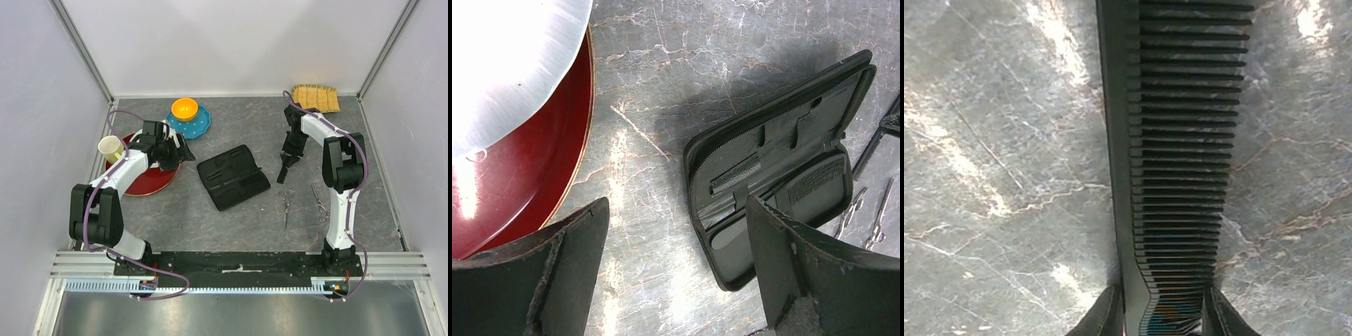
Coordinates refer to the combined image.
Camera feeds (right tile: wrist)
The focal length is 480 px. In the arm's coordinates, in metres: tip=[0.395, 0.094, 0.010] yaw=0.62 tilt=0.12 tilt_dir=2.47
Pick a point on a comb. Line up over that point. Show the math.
Comb: at (1176, 156)
Spot straight below the gripper: (1164, 297)
Gap right in the image ≈ 0.003 m
Gap up in the image ≈ 0.053 m
Image right, in the arm's axes = (cos(yaw), sin(yaw)) = (cos(0.62), sin(0.62)) = (0.814, 0.581)
Image up, in the arm's axes = (-sin(yaw), cos(yaw)) = (-0.581, 0.814)
Move = gap right × image right + gap up × image up = 0.003 × (0.814, 0.581) + 0.053 × (-0.581, 0.814) = (-0.028, 0.045) m
Target = tip + move = (0.395, 0.094) + (-0.028, 0.045) = (0.367, 0.139) m
Distance to move = √((-0.028)² + 0.045²) = 0.053 m
Lined up before moving (within 0.02 m)? 0.053 ≥ 0.02, so no
